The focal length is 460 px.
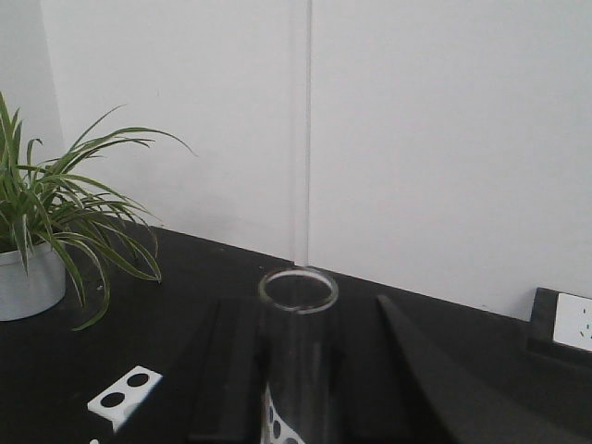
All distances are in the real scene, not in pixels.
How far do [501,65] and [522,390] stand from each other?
1.525 ft

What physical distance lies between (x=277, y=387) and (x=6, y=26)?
1.247m

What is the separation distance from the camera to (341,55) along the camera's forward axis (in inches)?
31.27

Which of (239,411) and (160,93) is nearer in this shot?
(239,411)

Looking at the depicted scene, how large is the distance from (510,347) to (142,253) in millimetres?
669

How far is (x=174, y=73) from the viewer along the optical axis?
0.980m

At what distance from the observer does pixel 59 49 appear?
1130 millimetres

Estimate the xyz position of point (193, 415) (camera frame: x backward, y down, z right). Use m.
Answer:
(-0.071, 0.032, -0.016)

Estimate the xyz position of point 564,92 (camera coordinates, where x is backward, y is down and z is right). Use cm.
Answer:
(-65.7, -16.6, 38.3)

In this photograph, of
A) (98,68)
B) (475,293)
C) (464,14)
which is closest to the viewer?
(464,14)

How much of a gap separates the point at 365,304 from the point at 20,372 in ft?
2.300

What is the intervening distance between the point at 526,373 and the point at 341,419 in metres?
0.693

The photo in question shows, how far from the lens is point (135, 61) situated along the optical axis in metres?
1.023

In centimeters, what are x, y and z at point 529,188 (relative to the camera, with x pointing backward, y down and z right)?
(-71.4, -3.0, 36.2)

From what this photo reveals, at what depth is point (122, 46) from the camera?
102.8 centimetres

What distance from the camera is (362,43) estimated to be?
772mm

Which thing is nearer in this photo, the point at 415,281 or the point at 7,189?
the point at 7,189

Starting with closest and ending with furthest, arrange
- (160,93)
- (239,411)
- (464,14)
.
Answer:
1. (239,411)
2. (464,14)
3. (160,93)

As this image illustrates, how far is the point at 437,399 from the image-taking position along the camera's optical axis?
0.070 metres

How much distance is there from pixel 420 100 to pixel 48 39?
93.4 centimetres

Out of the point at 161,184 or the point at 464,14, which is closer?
the point at 464,14

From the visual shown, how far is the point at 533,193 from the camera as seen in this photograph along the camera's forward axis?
2.344 ft

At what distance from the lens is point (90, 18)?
1.049m
